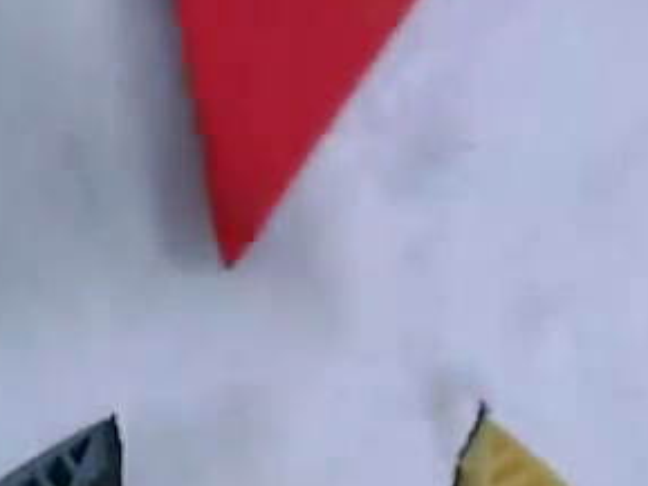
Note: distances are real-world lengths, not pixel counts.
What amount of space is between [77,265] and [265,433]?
39mm

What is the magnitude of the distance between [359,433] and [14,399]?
0.175 feet

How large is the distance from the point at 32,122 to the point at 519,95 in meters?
0.073

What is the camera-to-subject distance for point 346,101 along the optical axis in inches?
5.82

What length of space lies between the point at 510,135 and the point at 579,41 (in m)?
0.017

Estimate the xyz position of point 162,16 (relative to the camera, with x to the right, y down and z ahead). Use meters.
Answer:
(-0.024, -0.034, 0.151)

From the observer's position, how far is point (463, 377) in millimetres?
159

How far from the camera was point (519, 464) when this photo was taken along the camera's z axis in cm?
11.8

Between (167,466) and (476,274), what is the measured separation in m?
0.056

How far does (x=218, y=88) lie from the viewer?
148 millimetres

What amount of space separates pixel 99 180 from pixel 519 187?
0.063 m

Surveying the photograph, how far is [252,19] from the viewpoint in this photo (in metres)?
0.148

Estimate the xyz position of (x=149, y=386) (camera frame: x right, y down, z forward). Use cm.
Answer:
(-2.7, 2.2, 15.2)

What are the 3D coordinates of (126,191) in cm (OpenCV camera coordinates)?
(-3.0, -0.8, 15.1)

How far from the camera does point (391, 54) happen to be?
156 mm

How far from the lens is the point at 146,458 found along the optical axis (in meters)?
0.153

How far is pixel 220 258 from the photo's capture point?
0.502 ft

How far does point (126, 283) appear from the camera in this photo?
151 millimetres
